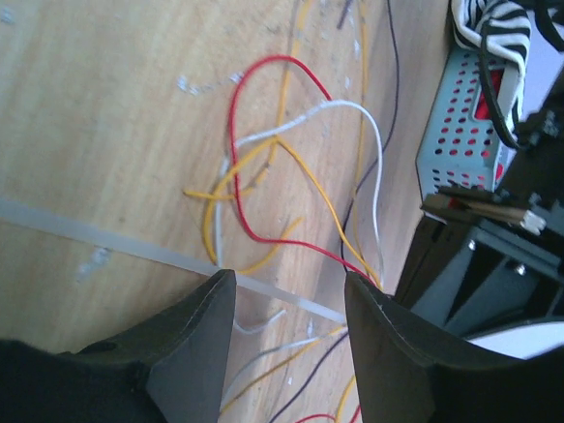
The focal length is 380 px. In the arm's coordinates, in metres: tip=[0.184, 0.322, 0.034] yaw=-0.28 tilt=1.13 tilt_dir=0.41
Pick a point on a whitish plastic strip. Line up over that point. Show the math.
Whitish plastic strip: pixel (12, 212)
Spot straight below the gripper: (227, 266)
Gap right in the image: about -0.077 m
Gap up in the image: about 0.038 m
Image right, in the arm's axes = (cos(yaw), sin(yaw)) = (cos(-0.28), sin(-0.28)) = (0.961, -0.276)
Image up, in the arm's axes = (-sin(yaw), cos(yaw)) = (0.276, 0.961)
Move = gap right * image right + gap up * image up = -0.077 * (0.961, -0.276) + 0.038 * (0.276, 0.961) = (-0.064, 0.058) m
Target = tip + move = (0.184, 0.322) + (-0.064, 0.058) = (0.120, 0.380) m
Length of the move = sqrt((-0.064)^2 + 0.058^2) = 0.086 m
Lined up already (within 0.02 m)? 0.086 >= 0.02, so no
